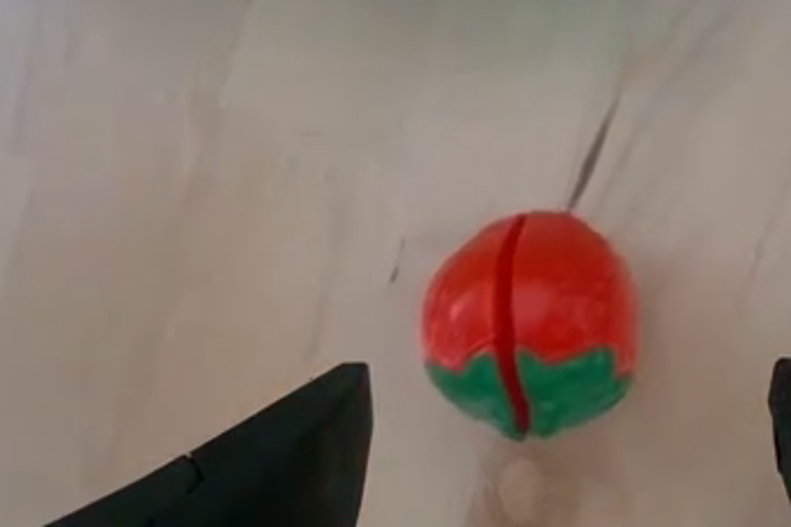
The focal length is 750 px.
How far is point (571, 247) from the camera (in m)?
0.13
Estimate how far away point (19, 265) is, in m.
0.20
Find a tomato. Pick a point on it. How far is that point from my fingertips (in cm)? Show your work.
Where the fingertips would meet: at (554, 398), depth: about 11.0 cm
Tomato: at (527, 323), depth: about 12.6 cm
Ahead = object depth - fingertip depth = 12.6 - 11.0 = 1.6 cm
Right of the fingertips: about -0.3 cm
Down from the fingertips: about -1.0 cm
Straight-line distance = sqrt(ahead^2 + right^2 + down^2) = sqrt(1.6^2 + (-0.3)^2 + (-1.0)^2) = 1.9 cm
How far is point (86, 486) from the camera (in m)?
0.19
